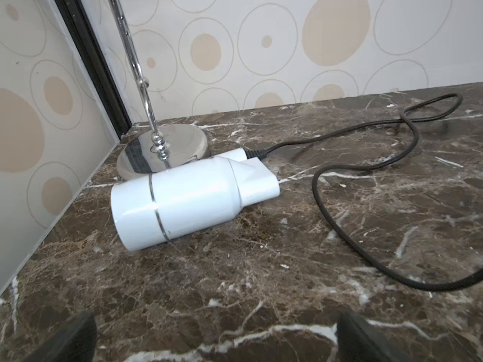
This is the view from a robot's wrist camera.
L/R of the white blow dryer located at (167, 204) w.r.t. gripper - left
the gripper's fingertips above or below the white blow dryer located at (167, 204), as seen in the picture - below
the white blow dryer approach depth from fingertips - 5.0 inches
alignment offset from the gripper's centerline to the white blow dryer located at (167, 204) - left: 1.7 inches; down: 0.9 inches
